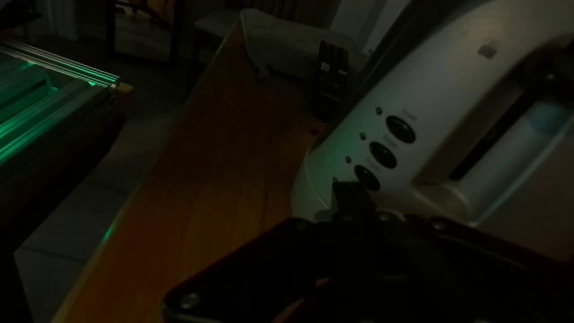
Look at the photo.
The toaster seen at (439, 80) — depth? about 14.0 cm
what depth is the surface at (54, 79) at about 42.2 cm
